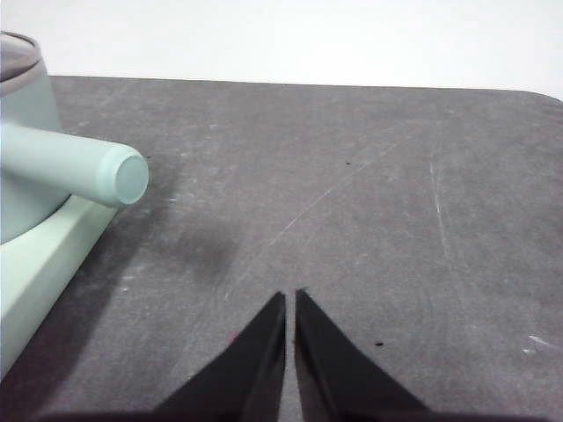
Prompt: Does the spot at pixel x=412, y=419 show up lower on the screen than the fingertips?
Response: Yes.

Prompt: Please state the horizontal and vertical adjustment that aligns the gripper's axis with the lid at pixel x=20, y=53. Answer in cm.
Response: Left: 15.8 centimetres; up: 7.4 centimetres.

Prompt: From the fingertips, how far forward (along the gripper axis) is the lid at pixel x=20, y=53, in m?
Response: 0.147 metres.

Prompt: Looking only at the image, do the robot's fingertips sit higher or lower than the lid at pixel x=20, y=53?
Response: Lower.

